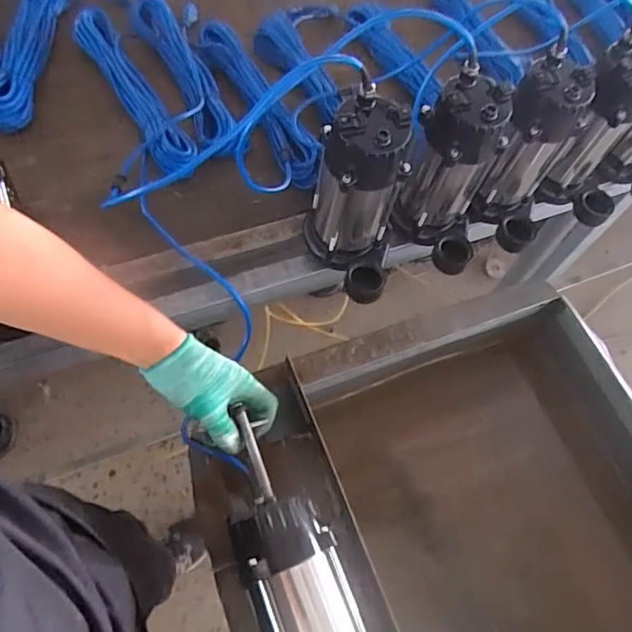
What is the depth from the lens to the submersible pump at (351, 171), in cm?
65.7
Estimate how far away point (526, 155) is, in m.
0.66
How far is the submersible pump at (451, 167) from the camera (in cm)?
69.7
